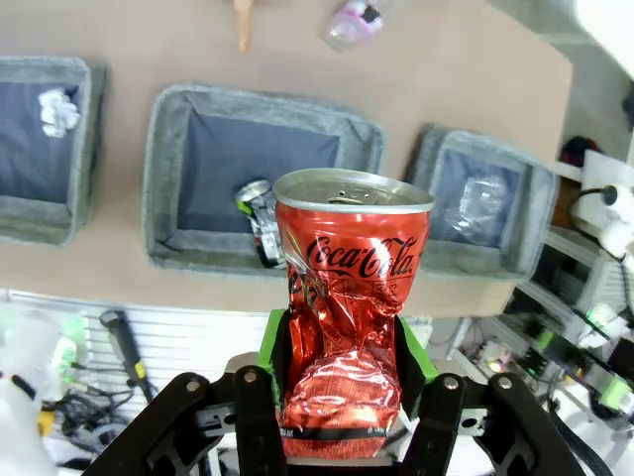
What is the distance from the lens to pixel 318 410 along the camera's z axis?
0.376 feet

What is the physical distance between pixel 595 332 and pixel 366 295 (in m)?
1.727

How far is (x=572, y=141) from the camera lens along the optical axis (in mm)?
1821

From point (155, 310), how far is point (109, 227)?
272mm

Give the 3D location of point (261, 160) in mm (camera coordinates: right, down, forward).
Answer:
(-82, -111, 471)

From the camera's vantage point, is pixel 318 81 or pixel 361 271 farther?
pixel 318 81

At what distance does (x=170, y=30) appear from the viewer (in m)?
0.374

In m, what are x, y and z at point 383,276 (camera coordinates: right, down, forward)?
(0.020, 0.011, 0.113)

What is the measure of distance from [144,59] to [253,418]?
45.6 centimetres

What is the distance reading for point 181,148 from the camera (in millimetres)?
430

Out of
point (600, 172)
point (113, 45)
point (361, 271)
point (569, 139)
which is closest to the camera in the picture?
point (361, 271)

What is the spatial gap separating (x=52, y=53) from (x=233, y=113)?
0.903 feet

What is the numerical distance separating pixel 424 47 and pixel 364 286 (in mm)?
502

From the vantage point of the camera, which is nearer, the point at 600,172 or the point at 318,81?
the point at 318,81

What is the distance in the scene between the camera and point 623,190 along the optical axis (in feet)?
2.695

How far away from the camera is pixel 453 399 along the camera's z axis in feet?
0.316

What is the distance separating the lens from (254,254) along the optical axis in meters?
0.515

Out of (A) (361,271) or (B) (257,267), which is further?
(B) (257,267)

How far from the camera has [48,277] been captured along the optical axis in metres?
0.433

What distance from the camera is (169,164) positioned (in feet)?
1.408

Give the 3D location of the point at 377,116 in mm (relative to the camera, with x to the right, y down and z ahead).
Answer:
(82, -184, 502)

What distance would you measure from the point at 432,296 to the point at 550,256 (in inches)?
60.05

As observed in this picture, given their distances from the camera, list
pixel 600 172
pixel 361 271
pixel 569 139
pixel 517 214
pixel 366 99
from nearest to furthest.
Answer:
pixel 361 271, pixel 366 99, pixel 517 214, pixel 600 172, pixel 569 139
